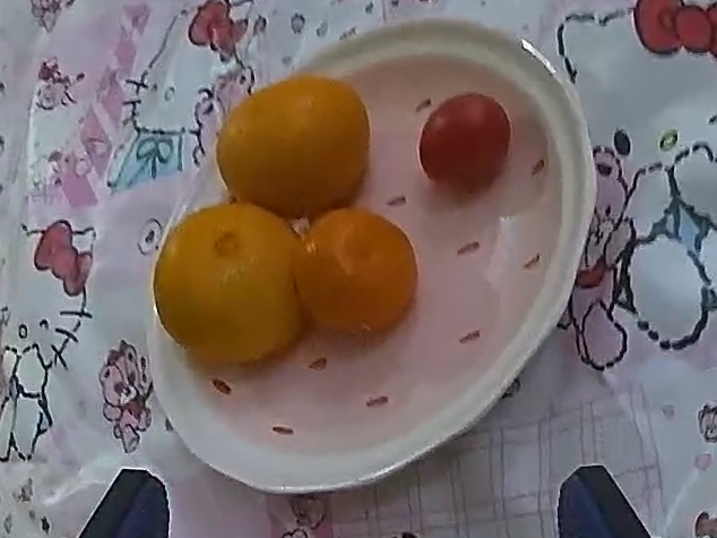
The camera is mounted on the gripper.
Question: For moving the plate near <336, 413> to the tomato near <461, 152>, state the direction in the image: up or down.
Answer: up

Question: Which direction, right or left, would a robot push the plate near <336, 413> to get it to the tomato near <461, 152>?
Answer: right

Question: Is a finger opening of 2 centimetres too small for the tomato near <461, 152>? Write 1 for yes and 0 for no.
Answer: 1

